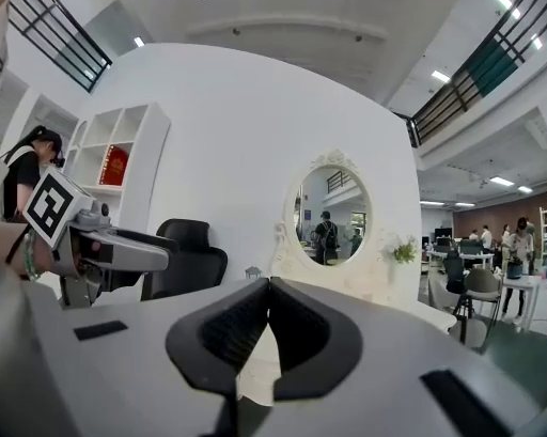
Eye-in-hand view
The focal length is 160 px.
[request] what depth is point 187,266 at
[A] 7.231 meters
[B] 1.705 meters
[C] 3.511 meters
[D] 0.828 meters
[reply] [D] 0.828 meters
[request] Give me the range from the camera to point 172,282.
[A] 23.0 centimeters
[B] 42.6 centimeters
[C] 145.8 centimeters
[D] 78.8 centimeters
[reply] [D] 78.8 centimeters
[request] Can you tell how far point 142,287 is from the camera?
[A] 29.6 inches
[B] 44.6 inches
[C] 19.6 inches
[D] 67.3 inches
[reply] [A] 29.6 inches
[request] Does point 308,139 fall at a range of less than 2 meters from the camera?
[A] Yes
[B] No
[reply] [A] Yes
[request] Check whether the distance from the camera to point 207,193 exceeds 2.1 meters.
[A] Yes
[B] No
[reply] [B] No
